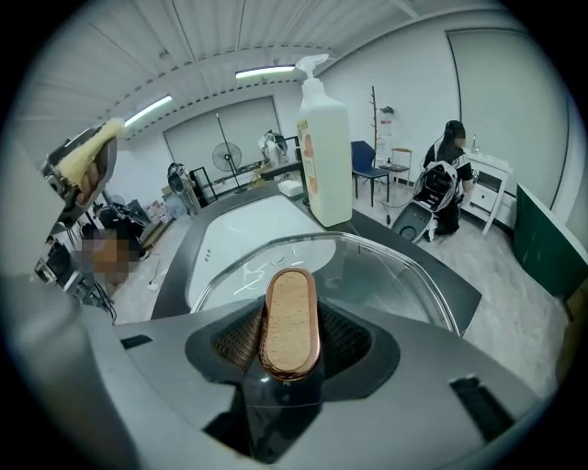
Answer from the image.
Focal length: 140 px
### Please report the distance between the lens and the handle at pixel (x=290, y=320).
3.2 in

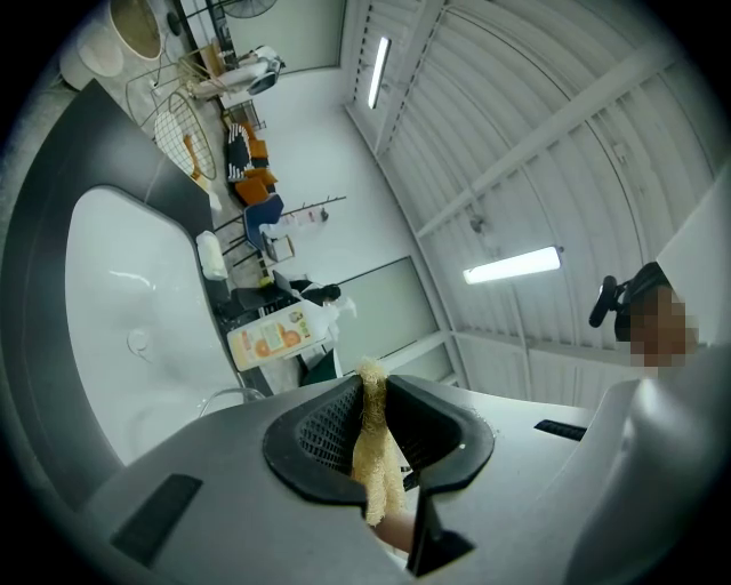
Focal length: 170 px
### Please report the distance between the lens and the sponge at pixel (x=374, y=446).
3.6 in

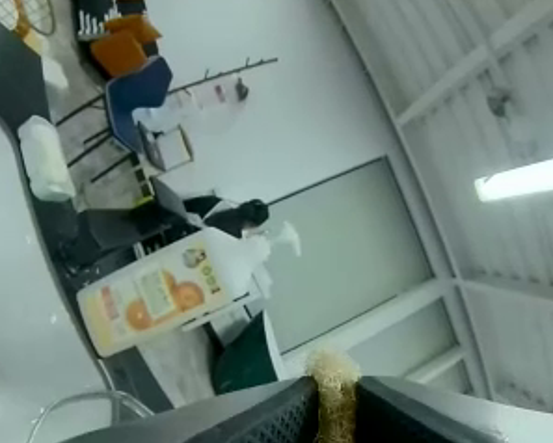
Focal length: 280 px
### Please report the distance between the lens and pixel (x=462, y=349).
113.3 in

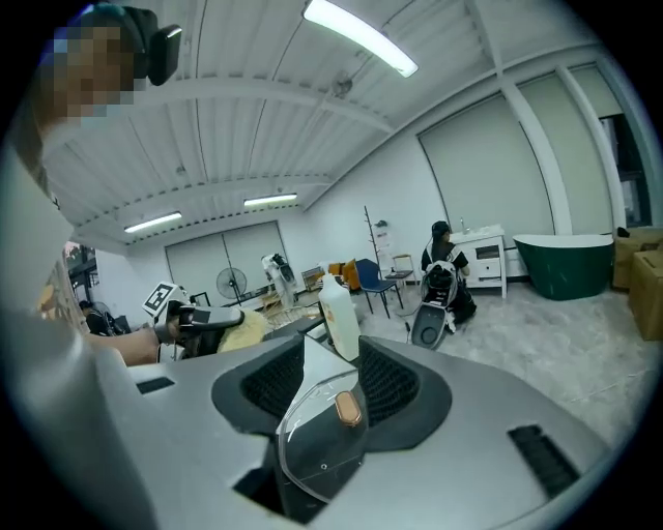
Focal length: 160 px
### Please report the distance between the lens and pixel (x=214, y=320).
7.7 in

